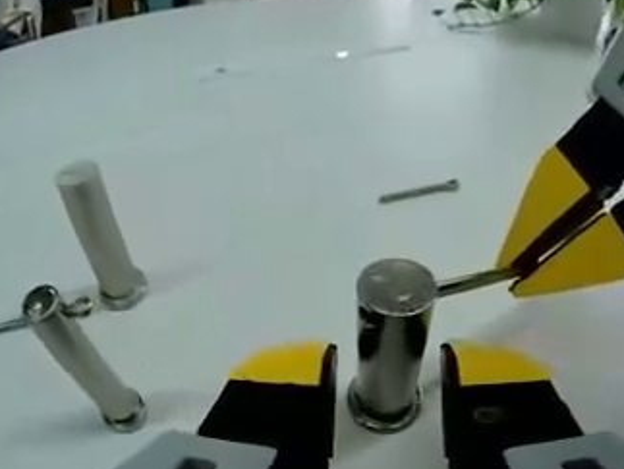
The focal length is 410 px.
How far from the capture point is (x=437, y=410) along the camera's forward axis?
0.437 ft

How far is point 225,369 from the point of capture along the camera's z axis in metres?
0.151

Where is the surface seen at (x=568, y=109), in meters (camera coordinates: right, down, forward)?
(0.257, -0.121, 0.339)

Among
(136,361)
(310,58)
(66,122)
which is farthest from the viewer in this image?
(310,58)

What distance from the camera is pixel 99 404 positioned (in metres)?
0.119

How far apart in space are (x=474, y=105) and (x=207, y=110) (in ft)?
0.800

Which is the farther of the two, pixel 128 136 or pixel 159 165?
pixel 128 136

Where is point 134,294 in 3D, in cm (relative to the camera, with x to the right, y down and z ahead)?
(-8.2, 3.0, 17.6)

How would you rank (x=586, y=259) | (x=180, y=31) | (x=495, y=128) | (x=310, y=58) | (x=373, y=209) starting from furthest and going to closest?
1. (x=180, y=31)
2. (x=310, y=58)
3. (x=495, y=128)
4. (x=373, y=209)
5. (x=586, y=259)

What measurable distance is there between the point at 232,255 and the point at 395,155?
13.6 centimetres

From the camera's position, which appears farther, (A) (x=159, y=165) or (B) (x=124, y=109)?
(B) (x=124, y=109)

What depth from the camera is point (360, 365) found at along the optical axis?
0.115 meters

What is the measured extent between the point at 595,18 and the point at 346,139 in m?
0.677

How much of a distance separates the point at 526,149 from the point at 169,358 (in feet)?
0.907

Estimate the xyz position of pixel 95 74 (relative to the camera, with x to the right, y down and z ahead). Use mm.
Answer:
(-291, -191, 452)

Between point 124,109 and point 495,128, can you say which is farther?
point 124,109

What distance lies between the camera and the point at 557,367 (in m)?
0.138

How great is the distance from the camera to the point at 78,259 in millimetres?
197

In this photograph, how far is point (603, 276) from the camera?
100mm

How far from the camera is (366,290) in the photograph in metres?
0.098

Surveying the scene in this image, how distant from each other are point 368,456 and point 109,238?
0.127 m

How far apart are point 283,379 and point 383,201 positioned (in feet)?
0.516

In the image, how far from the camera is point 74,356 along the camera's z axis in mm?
103
